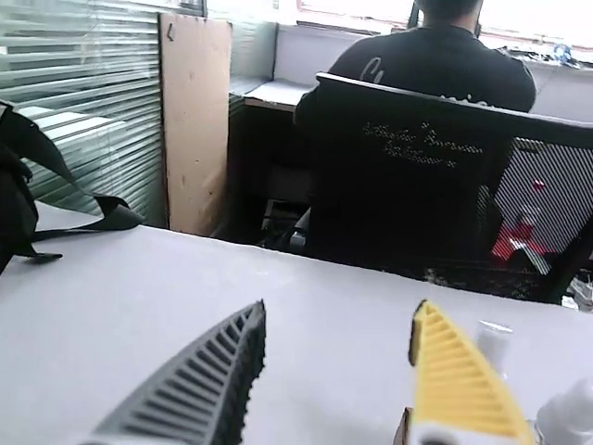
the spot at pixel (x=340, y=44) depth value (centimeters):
193.8
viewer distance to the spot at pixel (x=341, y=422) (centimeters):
32.7
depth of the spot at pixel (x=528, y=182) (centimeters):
58.6
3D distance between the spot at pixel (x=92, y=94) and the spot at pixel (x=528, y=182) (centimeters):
76.1
